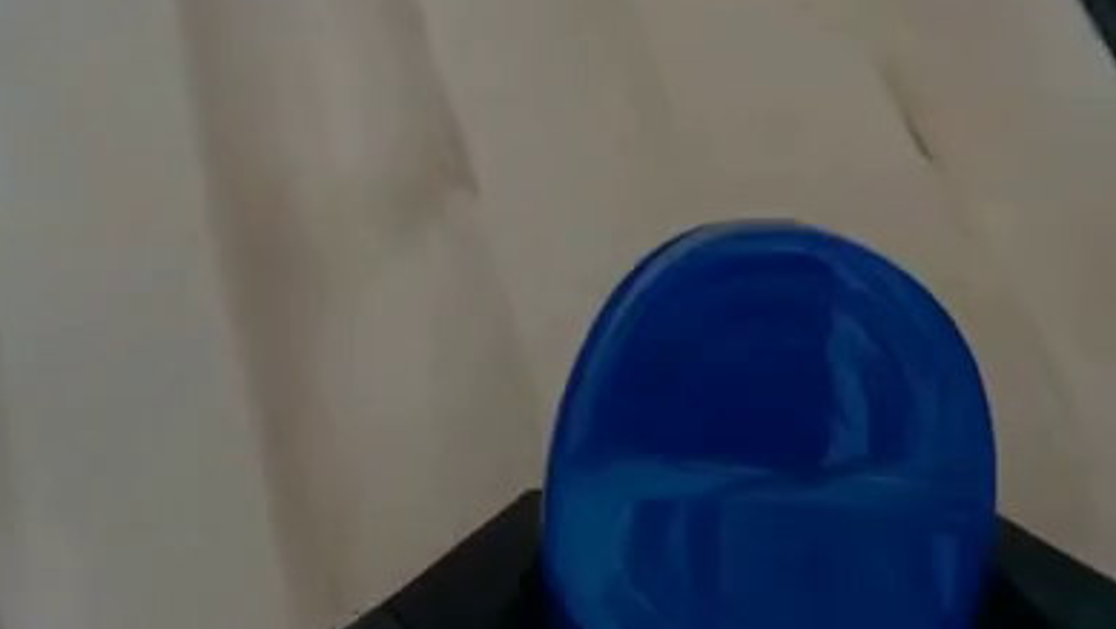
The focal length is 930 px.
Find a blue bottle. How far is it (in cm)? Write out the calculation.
Pixel: (767, 521)
Edges: (546, 557), (985, 557)
Apparent size = 985 - 546 = 439 px
Actual size ~ 3.7 cm
Depth = focal length * actual size / apparent size = 930 * 3.7 / 439 = 7.8 cm
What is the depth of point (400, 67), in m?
0.20
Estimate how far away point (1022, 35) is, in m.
0.22
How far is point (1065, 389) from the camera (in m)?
0.19
